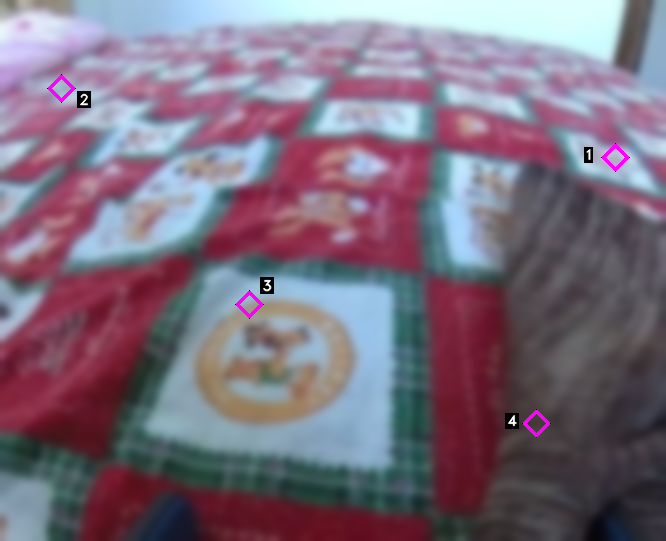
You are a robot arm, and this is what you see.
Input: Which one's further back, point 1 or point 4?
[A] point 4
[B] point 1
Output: [B]
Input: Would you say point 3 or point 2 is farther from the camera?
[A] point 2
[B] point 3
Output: [A]
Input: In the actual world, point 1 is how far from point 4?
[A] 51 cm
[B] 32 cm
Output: [B]
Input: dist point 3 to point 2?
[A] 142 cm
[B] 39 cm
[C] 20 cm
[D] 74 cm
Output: [D]
